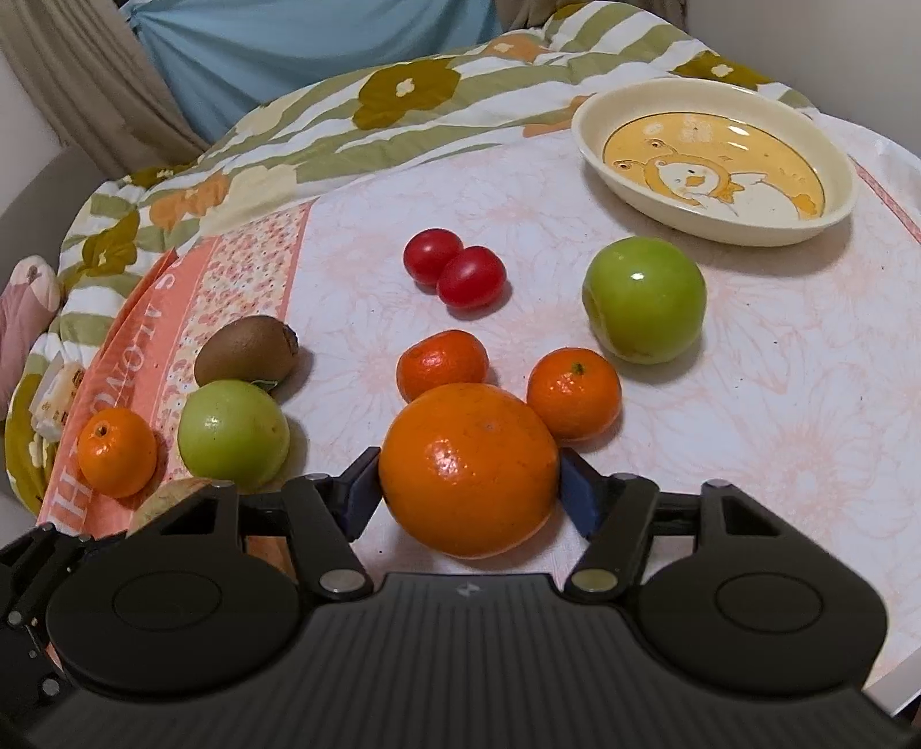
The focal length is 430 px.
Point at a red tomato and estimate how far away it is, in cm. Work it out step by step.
Pixel: (430, 250)
Endpoints: (411, 276), (447, 230)
Size in the image = sqrt((447 - 411)**2 + (276 - 230)**2) = 58 px
True size ~ 3.1 cm
Depth = focal length * true size / size in the image = 430 * 3.1 / 58 = 23.0 cm
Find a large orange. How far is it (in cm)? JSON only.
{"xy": [468, 469], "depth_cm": 12.5}
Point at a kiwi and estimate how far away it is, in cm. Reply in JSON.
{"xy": [254, 350], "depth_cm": 19.4}
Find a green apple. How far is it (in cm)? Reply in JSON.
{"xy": [644, 292], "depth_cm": 14.8}
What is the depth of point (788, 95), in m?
0.489
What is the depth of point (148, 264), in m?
0.756
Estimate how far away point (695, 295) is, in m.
0.148
